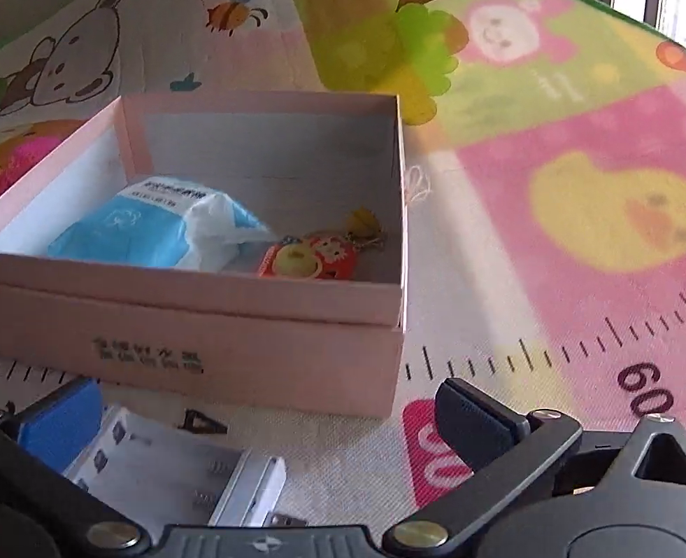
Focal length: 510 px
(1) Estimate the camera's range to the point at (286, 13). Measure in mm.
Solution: 504 mm
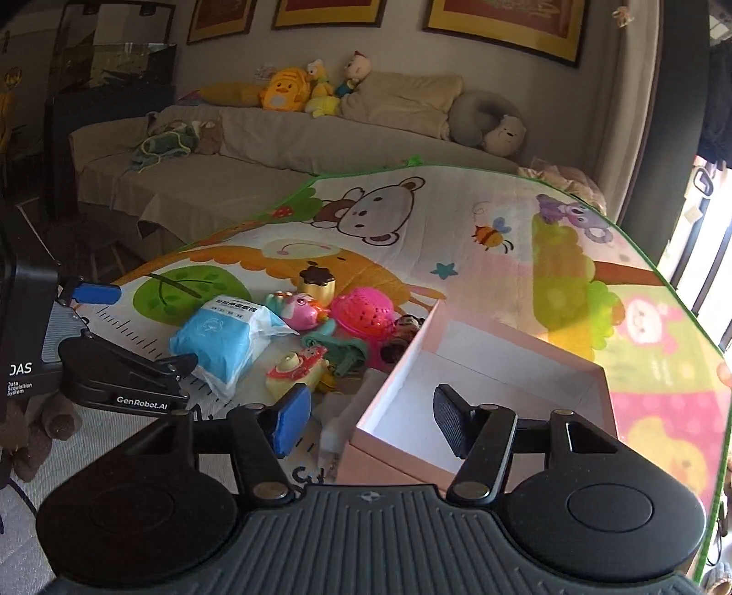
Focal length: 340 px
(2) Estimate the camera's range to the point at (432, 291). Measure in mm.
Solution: 519 mm
